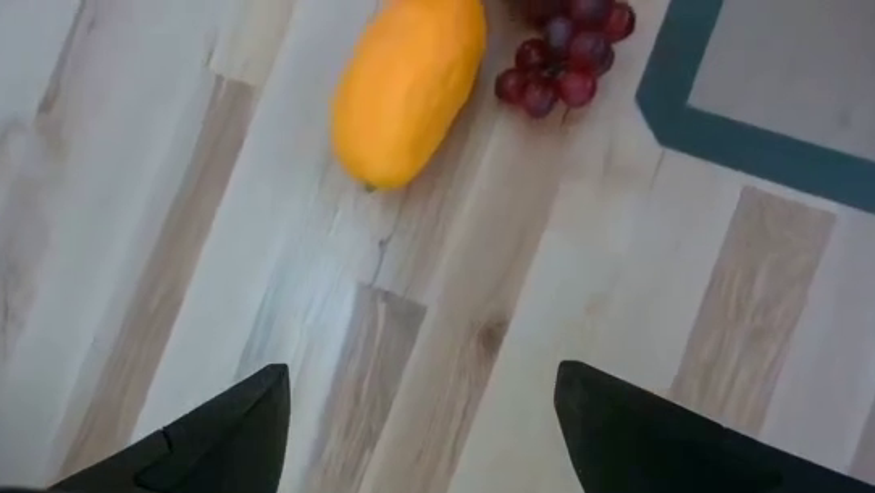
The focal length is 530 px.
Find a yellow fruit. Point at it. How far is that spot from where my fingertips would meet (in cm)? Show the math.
Where the fingertips would meet: pixel (423, 388), depth ~ 11.0 cm
Yellow fruit: pixel (407, 81), depth ~ 24.6 cm
Forward = object depth - fingertip depth = 24.6 - 11.0 = 13.6 cm
Right of the fingertips ~ 0.6 cm
Down from the fingertips ~ -12.0 cm
Distance = sqrt(forward**2 + right**2 + down**2) = sqrt(13.6**2 + 0.6**2 + (-12.0)**2) = 18.1 cm
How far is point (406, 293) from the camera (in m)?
0.28
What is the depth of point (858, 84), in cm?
26.4
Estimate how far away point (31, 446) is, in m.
0.30
